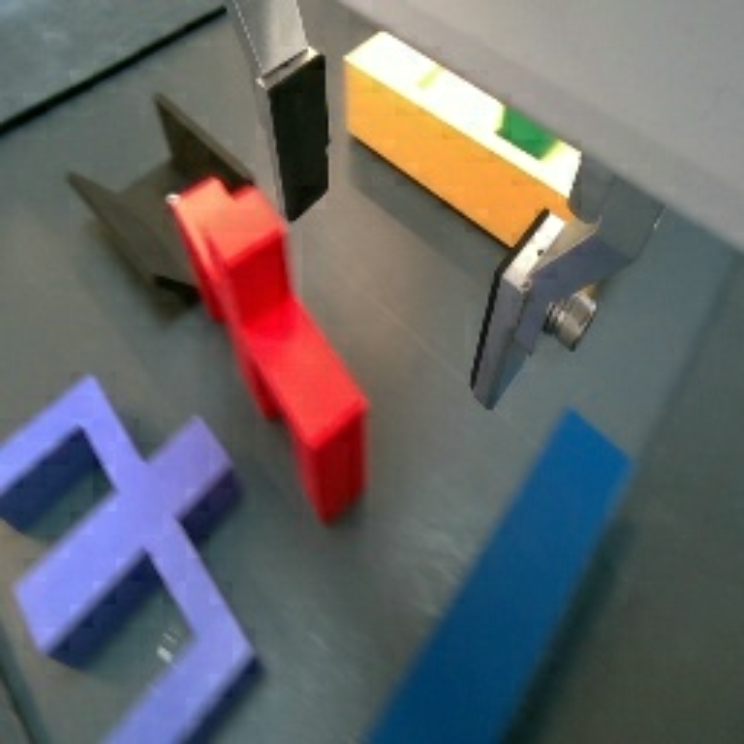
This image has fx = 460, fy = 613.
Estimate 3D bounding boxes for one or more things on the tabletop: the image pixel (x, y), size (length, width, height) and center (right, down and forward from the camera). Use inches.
red plastic block: [236, 242], [6.1, 1.3, 3.9], [-2.4, -0.8, 9.7] in

